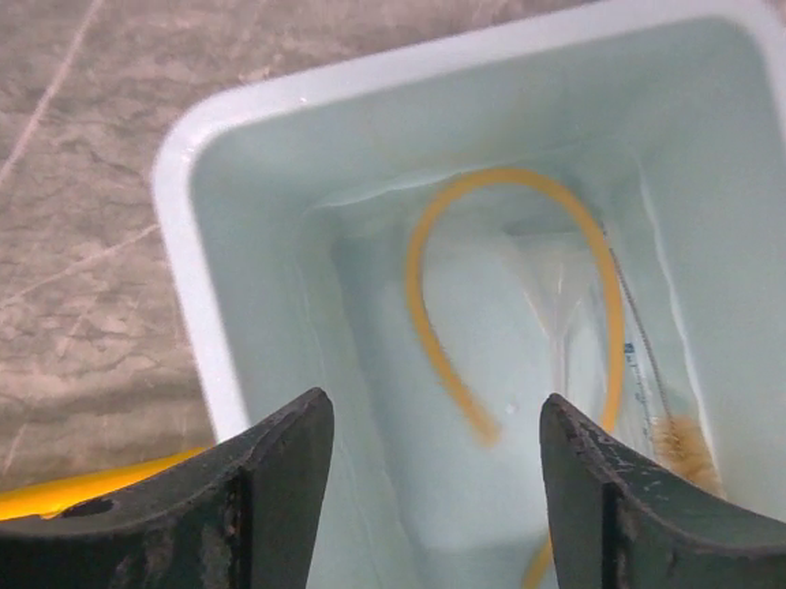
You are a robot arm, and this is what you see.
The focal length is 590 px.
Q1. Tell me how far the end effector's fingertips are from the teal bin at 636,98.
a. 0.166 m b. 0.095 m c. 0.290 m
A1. a.

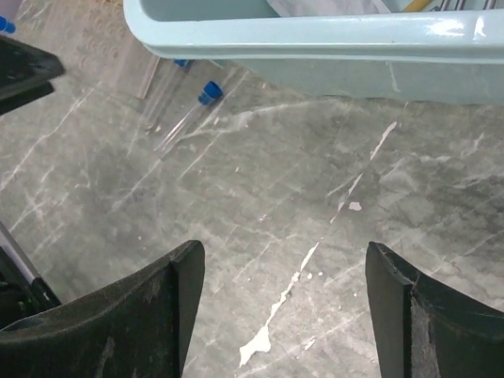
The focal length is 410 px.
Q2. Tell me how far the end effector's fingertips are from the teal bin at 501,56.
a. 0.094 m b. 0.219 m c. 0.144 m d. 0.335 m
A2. a.

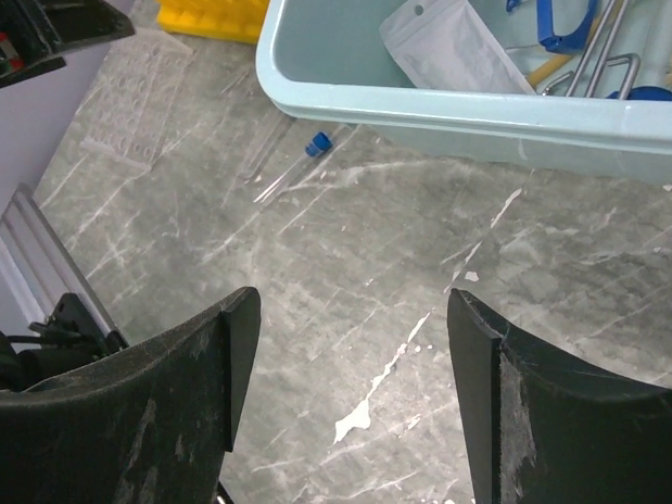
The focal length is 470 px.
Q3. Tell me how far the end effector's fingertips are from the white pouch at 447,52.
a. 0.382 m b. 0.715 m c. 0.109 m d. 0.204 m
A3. d.

